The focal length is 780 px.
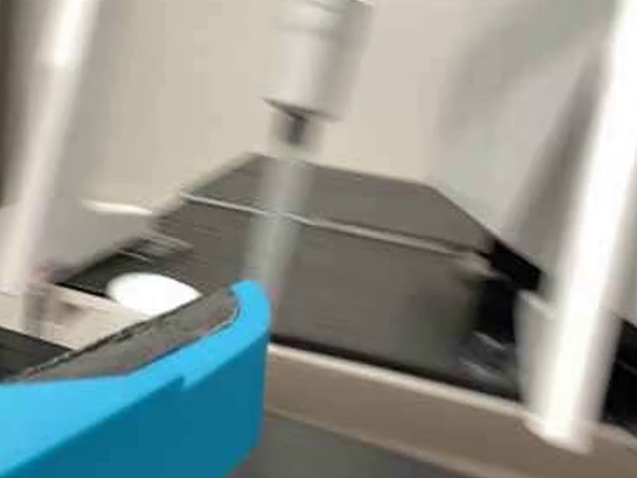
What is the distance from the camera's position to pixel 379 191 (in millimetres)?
869

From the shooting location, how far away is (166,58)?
106.5cm

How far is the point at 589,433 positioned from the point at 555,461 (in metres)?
0.021

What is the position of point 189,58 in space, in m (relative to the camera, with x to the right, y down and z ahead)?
(-0.177, -0.248, 1.059)

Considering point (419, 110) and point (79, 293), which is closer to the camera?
point (79, 293)

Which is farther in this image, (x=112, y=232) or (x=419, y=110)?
(x=419, y=110)

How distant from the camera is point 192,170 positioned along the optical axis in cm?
109.6

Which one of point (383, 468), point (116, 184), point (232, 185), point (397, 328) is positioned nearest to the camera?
point (383, 468)

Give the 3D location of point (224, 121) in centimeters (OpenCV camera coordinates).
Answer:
(-12.9, -16.2, 107.0)

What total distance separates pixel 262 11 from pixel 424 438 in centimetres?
74.3

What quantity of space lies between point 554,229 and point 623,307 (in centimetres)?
6.1

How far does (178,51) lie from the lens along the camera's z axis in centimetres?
106.0

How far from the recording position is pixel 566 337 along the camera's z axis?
0.366m

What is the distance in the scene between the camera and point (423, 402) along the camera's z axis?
1.363 ft

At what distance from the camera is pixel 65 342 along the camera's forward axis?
1.373 feet

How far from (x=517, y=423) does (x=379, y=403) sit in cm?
6.8

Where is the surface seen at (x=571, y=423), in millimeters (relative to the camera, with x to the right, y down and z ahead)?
(110, 80, 362)

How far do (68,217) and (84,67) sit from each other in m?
0.087

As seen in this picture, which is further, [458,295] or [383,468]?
[458,295]

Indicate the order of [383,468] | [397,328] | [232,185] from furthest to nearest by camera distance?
1. [232,185]
2. [397,328]
3. [383,468]

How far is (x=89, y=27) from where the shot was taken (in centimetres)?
40.6

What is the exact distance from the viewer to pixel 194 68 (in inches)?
41.76

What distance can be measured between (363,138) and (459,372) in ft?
2.189
